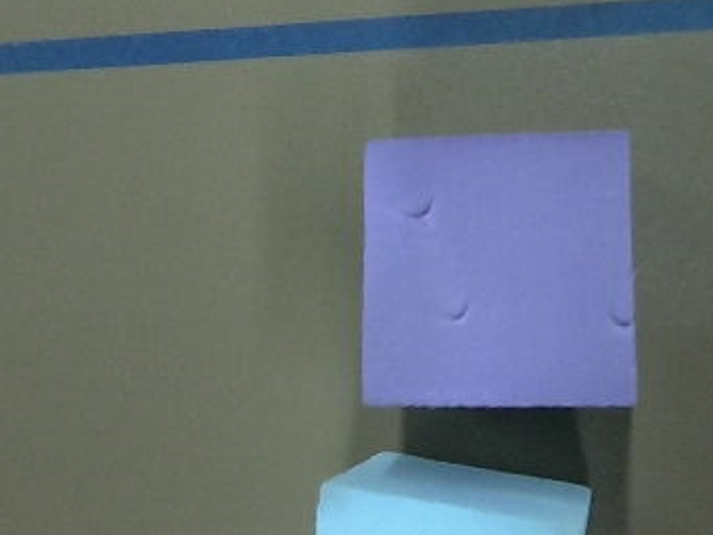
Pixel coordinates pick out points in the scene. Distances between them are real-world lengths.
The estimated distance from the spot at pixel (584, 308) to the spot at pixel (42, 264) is 178 millimetres.
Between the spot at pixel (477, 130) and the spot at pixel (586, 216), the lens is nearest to the spot at pixel (586, 216).
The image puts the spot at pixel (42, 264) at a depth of 311 millimetres.
